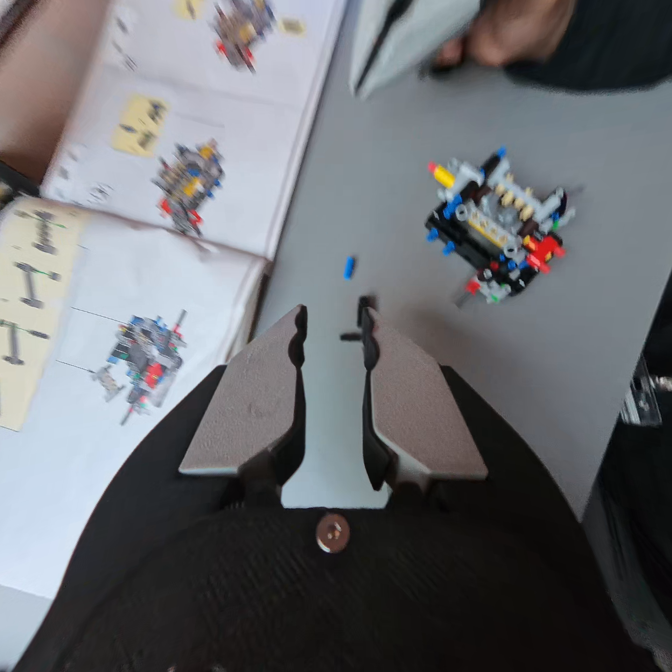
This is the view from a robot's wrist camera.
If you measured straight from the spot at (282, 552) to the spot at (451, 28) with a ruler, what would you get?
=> About 0.219 m.
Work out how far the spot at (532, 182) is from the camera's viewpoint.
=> Roughly 0.228 m from the viewpoint.
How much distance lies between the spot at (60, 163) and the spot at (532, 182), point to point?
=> About 0.381 m, straight-line.
